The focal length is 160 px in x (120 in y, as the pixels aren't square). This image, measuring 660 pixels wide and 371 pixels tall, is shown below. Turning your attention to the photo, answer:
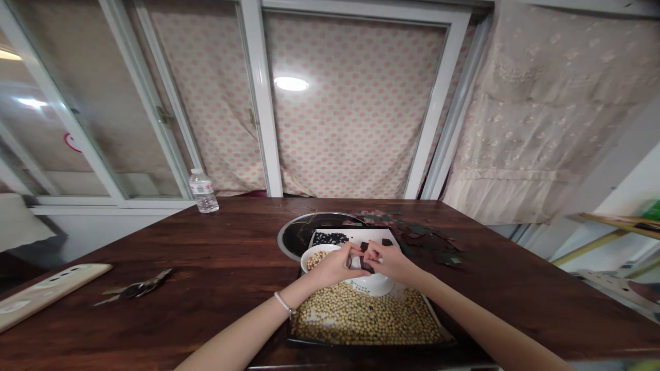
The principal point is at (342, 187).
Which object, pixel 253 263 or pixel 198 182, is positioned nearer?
pixel 253 263

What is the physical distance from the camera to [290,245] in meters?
0.46

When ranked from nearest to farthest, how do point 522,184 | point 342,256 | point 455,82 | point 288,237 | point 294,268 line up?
point 342,256 < point 294,268 < point 288,237 < point 455,82 < point 522,184

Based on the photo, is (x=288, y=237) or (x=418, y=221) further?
(x=418, y=221)

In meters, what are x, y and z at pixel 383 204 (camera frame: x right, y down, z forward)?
(0.203, 0.113, 0.811)

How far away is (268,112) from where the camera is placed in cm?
66.9

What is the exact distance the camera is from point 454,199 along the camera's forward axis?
86.5cm

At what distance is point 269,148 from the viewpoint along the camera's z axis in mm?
732

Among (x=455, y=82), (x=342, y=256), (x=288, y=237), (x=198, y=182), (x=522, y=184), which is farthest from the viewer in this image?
(x=522, y=184)

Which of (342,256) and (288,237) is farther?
(288,237)

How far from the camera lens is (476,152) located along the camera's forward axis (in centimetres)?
77.0

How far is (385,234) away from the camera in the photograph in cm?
51.8

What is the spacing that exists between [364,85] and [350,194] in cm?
68.7

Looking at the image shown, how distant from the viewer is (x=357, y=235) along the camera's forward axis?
20.33 inches

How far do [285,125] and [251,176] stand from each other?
37.3 centimetres

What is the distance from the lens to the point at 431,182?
2.938ft

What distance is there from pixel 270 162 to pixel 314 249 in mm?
576

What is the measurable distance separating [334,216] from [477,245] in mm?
474

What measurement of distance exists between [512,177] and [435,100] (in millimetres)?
652

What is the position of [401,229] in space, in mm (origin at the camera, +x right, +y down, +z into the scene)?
(200, 192, 555)

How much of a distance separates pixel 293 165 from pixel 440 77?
806mm

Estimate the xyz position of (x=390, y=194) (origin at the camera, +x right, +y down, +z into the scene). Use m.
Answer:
(0.296, 0.058, 0.989)

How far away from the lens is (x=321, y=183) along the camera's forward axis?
0.89 meters
